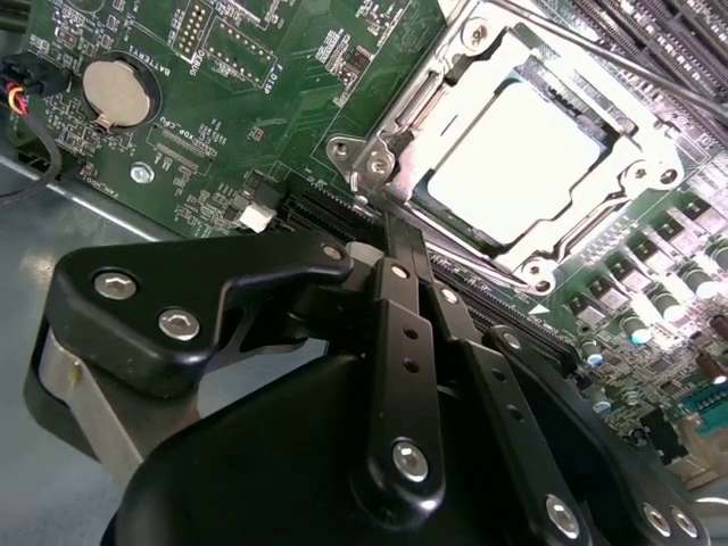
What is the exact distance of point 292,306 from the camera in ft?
0.347

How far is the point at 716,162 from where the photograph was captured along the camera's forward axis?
14.5 centimetres

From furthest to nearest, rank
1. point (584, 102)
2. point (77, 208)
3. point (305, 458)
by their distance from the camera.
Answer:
point (77, 208) > point (584, 102) > point (305, 458)

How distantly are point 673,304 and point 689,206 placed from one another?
0.038 meters

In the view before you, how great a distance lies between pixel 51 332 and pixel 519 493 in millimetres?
76

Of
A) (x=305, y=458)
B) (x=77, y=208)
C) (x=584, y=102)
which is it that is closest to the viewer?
(x=305, y=458)

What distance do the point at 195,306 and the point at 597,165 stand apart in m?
0.127

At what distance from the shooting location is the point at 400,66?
13.3 cm

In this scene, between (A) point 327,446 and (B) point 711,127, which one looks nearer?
(A) point 327,446

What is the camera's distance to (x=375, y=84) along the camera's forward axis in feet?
0.448

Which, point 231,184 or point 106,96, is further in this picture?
point 231,184

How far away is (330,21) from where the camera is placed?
0.127 m

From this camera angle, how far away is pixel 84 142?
0.495 ft

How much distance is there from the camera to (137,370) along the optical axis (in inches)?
2.66

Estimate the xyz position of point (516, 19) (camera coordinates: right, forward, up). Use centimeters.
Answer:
(4.2, 12.2, 6.9)

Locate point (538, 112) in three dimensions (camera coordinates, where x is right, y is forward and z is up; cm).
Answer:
(5.1, 13.1, 4.6)

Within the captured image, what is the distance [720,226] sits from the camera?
15.1 centimetres

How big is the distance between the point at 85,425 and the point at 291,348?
48mm

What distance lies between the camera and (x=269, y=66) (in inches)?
5.31

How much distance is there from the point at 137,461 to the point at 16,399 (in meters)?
0.237

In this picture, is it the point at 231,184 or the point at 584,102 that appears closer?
the point at 584,102

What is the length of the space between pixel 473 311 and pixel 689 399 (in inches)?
4.66

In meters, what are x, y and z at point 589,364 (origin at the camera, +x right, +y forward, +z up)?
(0.096, 0.189, -0.040)
